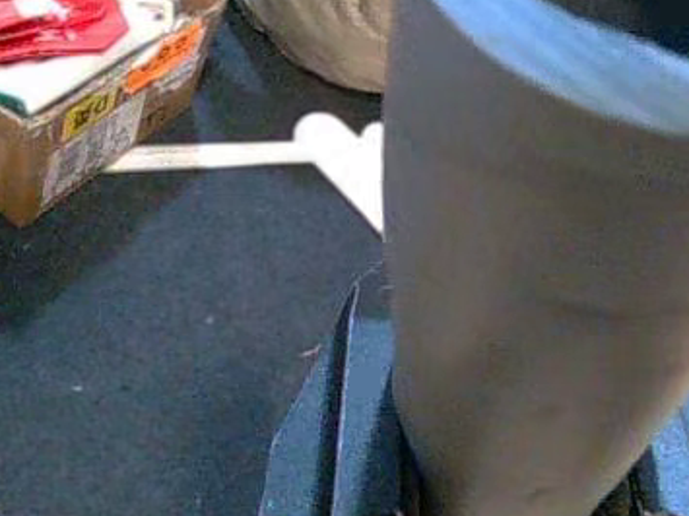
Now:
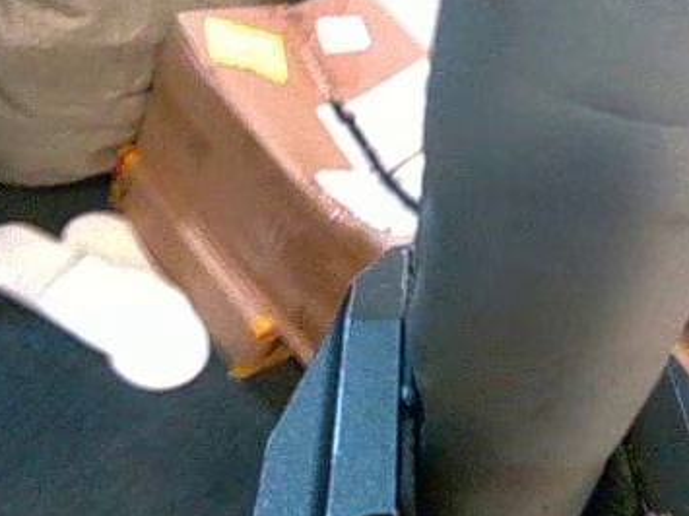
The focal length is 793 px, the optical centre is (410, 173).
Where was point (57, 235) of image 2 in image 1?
[358, 132]
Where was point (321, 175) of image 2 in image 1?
hidden
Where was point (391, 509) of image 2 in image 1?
on the gripper
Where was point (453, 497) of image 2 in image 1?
on the gripper
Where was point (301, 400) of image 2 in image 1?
on the gripper
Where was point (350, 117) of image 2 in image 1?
hidden
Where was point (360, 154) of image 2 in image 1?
hidden
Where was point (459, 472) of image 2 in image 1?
on the gripper
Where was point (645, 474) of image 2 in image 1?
on the gripper
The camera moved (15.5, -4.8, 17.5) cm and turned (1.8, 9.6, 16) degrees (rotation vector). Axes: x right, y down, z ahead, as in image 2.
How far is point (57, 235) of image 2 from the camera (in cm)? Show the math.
In image 1: (358, 132)
Lens distortion: small
Corrected for the turn = (358, 132) rotated by (-1.8, -9.6, -16) degrees = (217, 191)
Disparity in x = 217 - 57 = 160 px
Pixels from centre = 217 - 410 = -193 px
Depth = (focal length * move right - pixels from centre * move ahead) / disparity = (793 * 15.5 - (-193) * 17.5) / 160 = (12291.5 - (-3377.5)) / 160 = 15669 / 160 = 97.9 cm
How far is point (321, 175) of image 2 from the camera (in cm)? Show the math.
In image 1: hidden, so can't triangulate
Estimated depth ~ 82.3 cm
